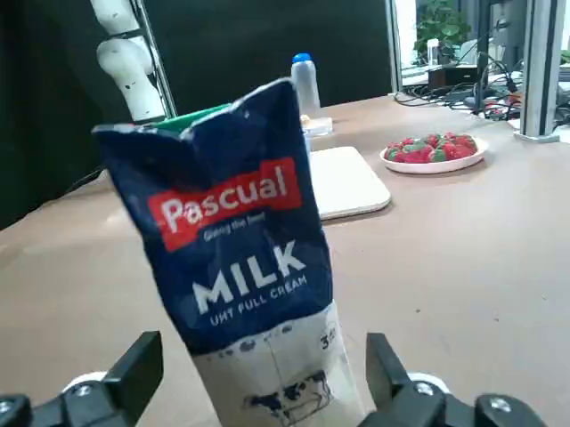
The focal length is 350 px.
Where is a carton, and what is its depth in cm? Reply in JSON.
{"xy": [245, 266], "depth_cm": 13.0}
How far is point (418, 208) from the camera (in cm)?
46.7
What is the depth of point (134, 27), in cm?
110.9
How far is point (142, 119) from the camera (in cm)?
113.8
